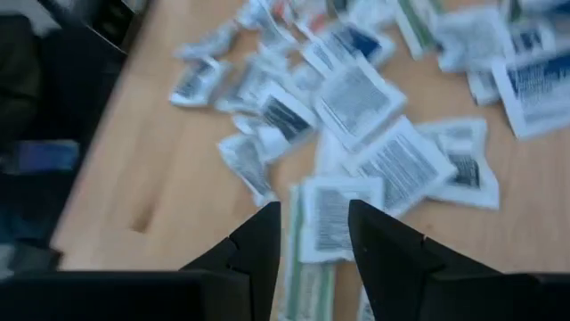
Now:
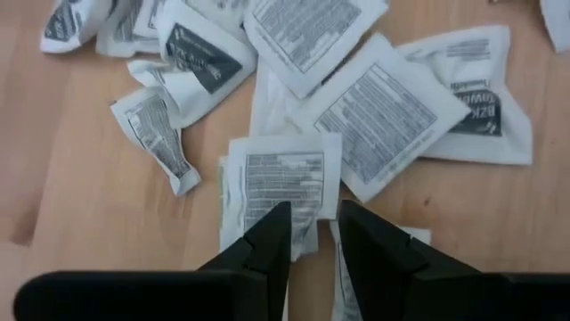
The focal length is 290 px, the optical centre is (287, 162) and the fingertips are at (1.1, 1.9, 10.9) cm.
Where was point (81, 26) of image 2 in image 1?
[205, 91]
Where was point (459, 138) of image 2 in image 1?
[452, 188]
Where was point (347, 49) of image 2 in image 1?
[381, 122]
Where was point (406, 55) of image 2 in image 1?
[419, 131]
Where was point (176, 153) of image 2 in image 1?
[260, 178]
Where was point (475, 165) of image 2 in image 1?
[463, 207]
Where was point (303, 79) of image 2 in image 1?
[352, 140]
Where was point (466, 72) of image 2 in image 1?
[457, 147]
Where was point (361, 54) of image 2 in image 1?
[390, 127]
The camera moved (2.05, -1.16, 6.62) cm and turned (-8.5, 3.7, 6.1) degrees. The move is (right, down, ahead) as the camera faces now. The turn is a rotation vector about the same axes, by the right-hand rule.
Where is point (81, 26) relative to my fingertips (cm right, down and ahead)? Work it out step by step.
Match in image 1: (205, 91)
Lens distortion: small
With the camera's turn undone = (205, 91) rotated by (8.5, -3.7, -6.1) degrees = (170, 52)
Disparity in x = 170 − 81 = 89 px
Pixels from centre = 170 − 287 = -117 px
Depth = (focal length × move right − pixels from centre × move ahead) / disparity = (290 × 2.05 − (-117) × 6.62) / 89 = (594.5 − (-774.54)) / 89 = 1369.04 / 89 = 15.4 cm
Right of the camera ≈ -11.1 cm
Down from the camera ≈ -7.3 cm
Offset = (right, down, depth) − fingertips = (-11.1, -7.3, 15.4) − (1.1, 1.9, 10.9) = (-12.2, -9.2, 4.5) cm
If I closed now, would that point be between the fingertips? no
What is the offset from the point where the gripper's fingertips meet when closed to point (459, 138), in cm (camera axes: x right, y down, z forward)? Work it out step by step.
Match in image 1: (452, 188)
Lens distortion: small
With the camera's turn undone = (452, 188) rotated by (8.5, -3.7, -6.1) degrees = (428, 129)
Disparity in x = 428 − 459 = -31 px
Pixels from centre = 428 − 287 = 141 px
Depth = (focal length × move right − pixels from centre × move ahead) / disparity = (290 × 2.05 − 141 × 6.62) / (-31) = (594.5 − 933.42) / (-31) = -338.92 / (-31) = 10.9 cm
Right of the camera = (x − centre x) × depth / focal length = (459 − 287) × 10.9 / 290 = 6.5 cm
Down from the camera = (y − centre y) × depth / focal length = (138 − 162) × 10.9 / 290 = -0.9 cm
Offset = (right, down, depth) − fingertips = (6.5, -0.9, 10.9) − (1.1, 1.9, 10.9) = (5.4, -2.8, 0.0) cm
If I closed now, would that point be between the fingertips? no
